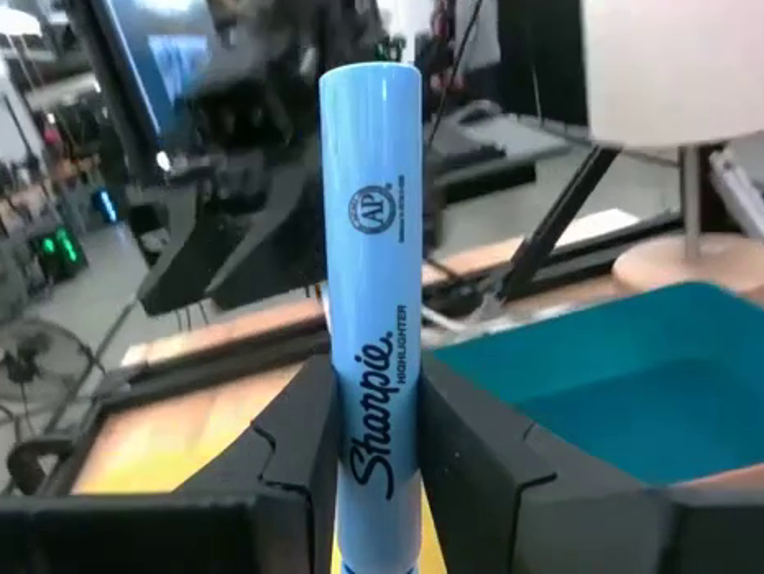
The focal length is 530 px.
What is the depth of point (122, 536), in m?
0.036
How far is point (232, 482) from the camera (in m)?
0.060
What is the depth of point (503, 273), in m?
0.595
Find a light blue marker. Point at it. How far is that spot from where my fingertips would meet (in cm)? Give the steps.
Where the fingertips would meet: pixel (369, 376), depth ≈ 11.0 cm
Light blue marker: pixel (377, 263), depth ≈ 8.9 cm
Ahead = object depth − fingertip depth = 8.9 − 11.0 = -2.1 cm
Right of the fingertips ≈ -0.1 cm
Down from the fingertips ≈ -2.2 cm
Straight-line distance = √(ahead² + right² + down²) = √((-2.1)² + (-0.1)² + (-2.2)²) = 3.0 cm
